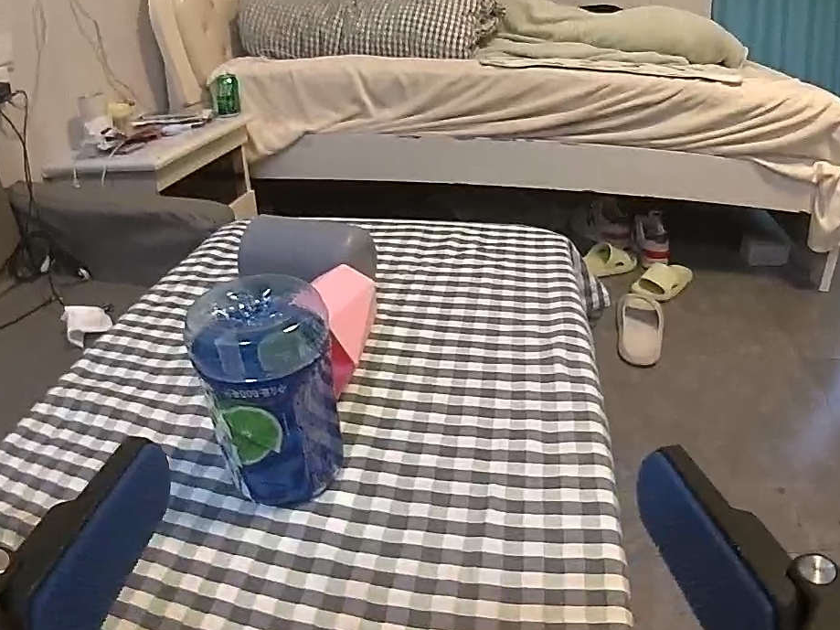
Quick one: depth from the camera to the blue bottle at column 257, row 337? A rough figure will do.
25 centimetres
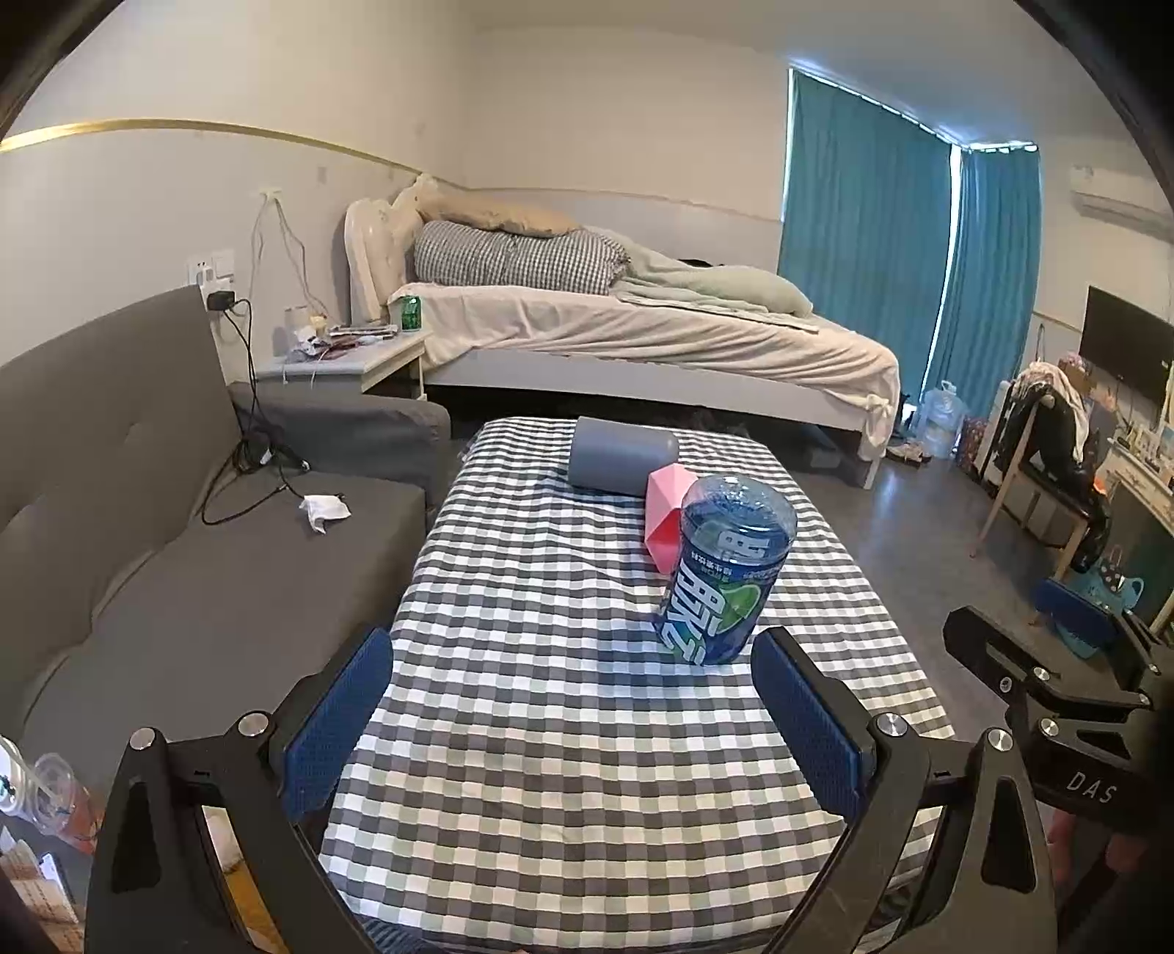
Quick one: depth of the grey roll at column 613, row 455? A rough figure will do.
43 centimetres
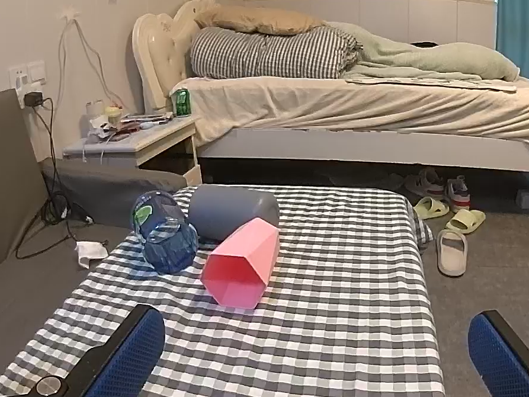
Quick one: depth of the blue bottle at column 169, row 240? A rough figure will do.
39 centimetres
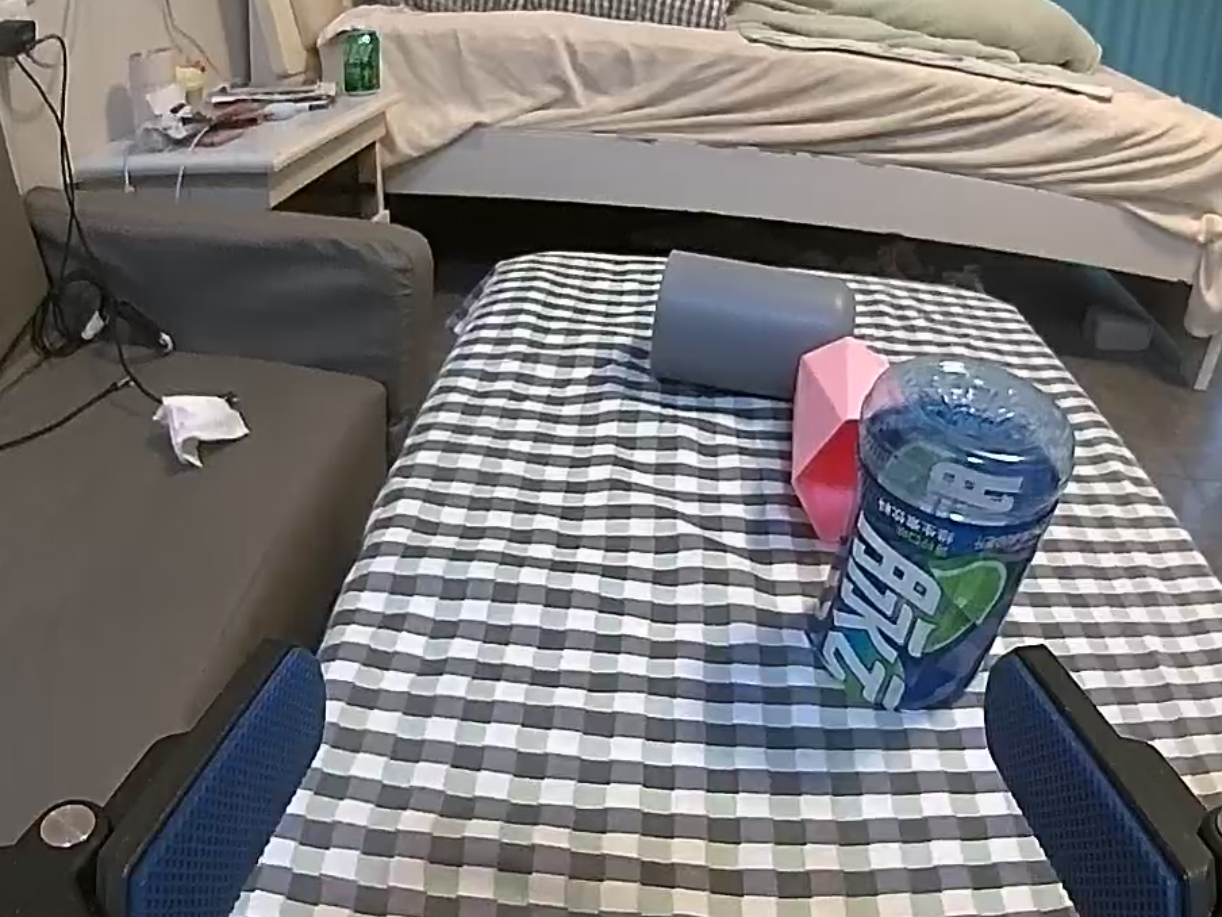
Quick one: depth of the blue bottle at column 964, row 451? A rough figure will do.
23 centimetres
